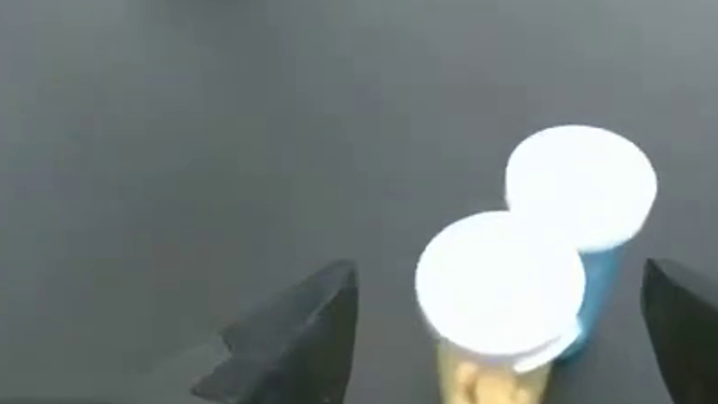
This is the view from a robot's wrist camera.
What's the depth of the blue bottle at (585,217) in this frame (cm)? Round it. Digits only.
10
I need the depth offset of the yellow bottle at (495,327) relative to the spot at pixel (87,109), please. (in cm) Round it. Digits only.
-14
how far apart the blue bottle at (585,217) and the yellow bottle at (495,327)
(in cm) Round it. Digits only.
3
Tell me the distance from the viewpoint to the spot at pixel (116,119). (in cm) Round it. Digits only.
23
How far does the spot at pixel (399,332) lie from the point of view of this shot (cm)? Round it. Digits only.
16
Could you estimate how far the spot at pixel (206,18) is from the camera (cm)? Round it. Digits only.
27
